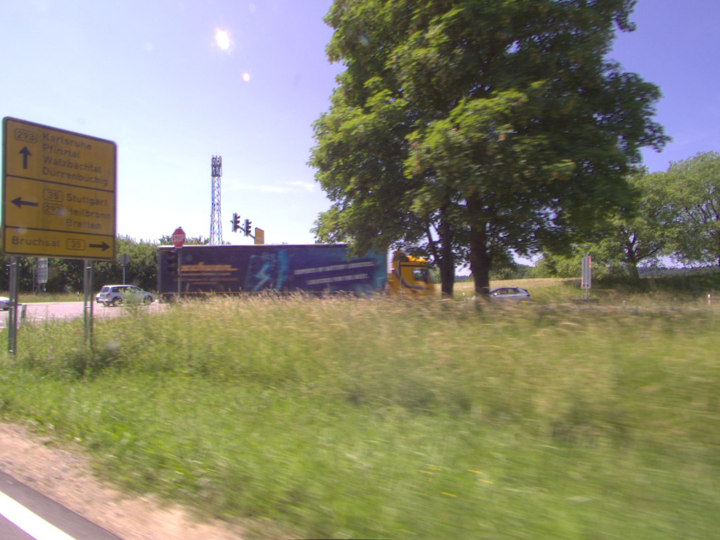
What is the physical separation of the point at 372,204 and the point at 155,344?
9.38 metres

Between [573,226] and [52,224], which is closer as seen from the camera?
[52,224]

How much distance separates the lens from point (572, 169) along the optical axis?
888cm

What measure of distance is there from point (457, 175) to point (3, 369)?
928 centimetres

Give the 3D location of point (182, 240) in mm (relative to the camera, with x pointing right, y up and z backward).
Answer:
(-8281, 1346, -20166)

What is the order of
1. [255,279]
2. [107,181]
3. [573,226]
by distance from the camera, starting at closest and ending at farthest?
[107,181]
[573,226]
[255,279]

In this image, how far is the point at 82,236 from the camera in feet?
28.8

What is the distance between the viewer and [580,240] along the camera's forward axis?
44.8 ft

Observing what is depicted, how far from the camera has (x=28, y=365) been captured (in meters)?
7.73

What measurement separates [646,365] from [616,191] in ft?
20.1

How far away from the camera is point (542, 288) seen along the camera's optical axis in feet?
153

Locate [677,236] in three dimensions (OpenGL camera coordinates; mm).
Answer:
(28596, 2873, -41605)

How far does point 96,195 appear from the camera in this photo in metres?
9.04

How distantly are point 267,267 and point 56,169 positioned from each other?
56.9 feet

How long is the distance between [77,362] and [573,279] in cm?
5780

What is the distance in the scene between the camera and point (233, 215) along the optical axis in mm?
31767

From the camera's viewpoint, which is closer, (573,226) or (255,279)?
(573,226)

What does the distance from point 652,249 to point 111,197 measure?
50.4 meters

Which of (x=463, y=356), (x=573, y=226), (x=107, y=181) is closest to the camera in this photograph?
(x=463, y=356)

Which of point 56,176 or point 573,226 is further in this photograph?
point 573,226

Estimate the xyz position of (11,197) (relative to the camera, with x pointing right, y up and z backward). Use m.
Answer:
(-6.49, 1.30, -7.91)

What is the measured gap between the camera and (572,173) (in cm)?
916

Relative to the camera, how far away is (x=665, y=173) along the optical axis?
172ft
